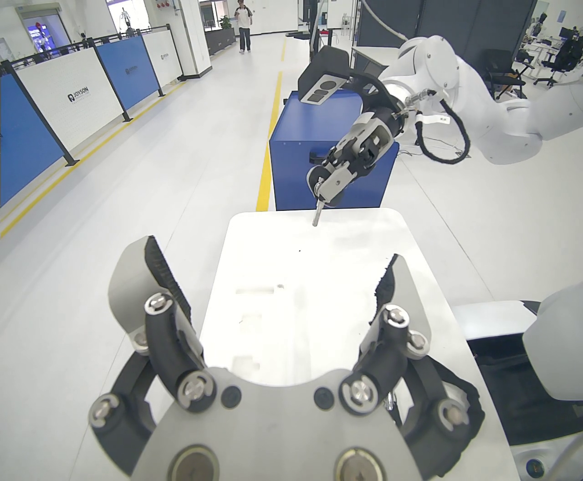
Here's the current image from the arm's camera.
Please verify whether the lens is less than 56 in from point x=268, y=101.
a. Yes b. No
b
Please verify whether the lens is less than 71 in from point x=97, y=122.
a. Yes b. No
b
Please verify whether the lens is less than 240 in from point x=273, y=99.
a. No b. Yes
b
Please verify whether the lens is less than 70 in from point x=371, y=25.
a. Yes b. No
b
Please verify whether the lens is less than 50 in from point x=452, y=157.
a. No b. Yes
a
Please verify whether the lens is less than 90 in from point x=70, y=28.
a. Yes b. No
b
